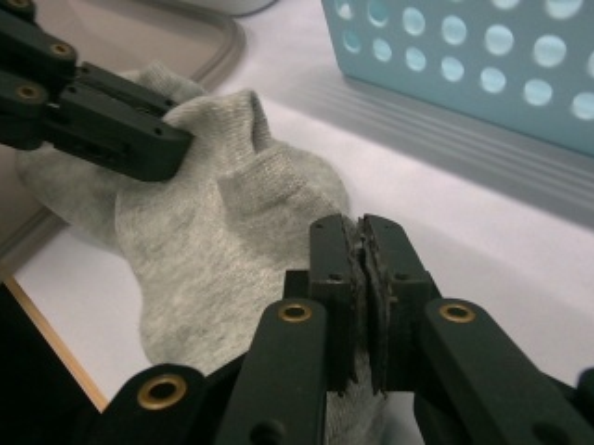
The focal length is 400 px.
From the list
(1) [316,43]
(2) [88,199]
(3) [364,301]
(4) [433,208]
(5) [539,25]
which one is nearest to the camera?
(3) [364,301]

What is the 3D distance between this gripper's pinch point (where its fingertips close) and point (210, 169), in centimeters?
5.2

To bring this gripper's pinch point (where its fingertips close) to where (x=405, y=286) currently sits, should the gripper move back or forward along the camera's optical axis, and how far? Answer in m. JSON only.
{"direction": "back", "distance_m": 0.041}

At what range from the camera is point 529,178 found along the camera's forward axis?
13.3 cm

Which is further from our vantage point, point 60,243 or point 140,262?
point 60,243

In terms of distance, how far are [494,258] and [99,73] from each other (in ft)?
0.47

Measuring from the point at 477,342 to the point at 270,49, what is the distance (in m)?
0.20

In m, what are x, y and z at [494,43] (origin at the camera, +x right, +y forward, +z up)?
(0.061, 0.122, 0.056)

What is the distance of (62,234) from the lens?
0.581 feet

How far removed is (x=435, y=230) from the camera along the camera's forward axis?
0.433ft

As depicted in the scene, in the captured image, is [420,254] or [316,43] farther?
[316,43]

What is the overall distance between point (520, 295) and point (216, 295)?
0.09m

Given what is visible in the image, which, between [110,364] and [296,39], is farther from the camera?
[296,39]

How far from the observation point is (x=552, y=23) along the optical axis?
0.346ft

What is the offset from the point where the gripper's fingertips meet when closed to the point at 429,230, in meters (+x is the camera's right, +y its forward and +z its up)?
(0.030, 0.021, 0.004)

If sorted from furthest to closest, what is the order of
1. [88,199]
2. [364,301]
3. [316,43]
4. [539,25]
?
[316,43], [88,199], [539,25], [364,301]

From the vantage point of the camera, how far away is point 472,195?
0.444ft

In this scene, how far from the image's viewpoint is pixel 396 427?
8.8 cm

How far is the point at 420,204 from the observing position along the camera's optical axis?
139 mm

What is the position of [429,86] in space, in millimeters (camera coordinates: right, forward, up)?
(52, 154, 53)

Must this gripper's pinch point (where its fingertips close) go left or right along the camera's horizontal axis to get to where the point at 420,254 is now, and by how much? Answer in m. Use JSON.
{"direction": "right", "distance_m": 0.025}

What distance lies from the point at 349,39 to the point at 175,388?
15.0cm

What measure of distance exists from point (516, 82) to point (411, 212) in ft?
0.18

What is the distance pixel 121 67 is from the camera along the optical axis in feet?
0.78

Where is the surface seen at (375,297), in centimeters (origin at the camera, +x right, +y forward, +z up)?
(1.6, 7.9, -1.5)

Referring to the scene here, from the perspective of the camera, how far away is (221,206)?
4.85 inches
